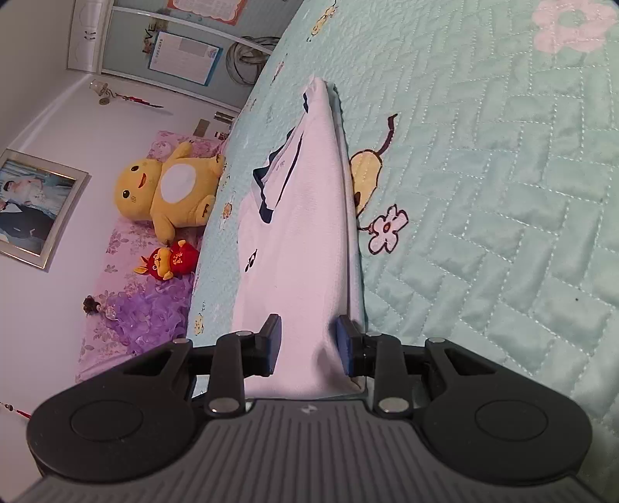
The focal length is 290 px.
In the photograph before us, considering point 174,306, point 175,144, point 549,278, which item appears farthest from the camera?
point 175,144

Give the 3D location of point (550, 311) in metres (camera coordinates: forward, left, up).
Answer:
(0.070, -0.080, -0.020)

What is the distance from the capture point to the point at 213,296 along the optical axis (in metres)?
0.649

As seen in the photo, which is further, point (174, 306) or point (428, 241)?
point (174, 306)

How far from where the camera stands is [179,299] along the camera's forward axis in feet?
3.622

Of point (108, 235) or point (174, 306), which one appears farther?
point (108, 235)

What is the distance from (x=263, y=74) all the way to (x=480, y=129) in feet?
4.475

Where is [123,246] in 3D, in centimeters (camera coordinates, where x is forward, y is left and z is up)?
(129.2, 98.7, 3.0)

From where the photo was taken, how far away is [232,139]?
1.394 metres

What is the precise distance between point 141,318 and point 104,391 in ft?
4.250

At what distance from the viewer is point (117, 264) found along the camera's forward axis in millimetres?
1246

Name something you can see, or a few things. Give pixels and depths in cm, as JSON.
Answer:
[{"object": "bedspread", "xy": [503, 194], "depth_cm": 9.8}, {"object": "small red plush", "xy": [170, 263], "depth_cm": 121.9}, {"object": "yellow plush toy", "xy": [166, 190], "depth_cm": 128.9}]

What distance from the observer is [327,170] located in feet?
0.731

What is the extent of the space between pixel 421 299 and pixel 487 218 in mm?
48

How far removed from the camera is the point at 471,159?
0.117 metres

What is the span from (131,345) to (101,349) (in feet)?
0.594

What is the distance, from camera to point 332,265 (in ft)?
0.589

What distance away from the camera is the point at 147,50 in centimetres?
173.5
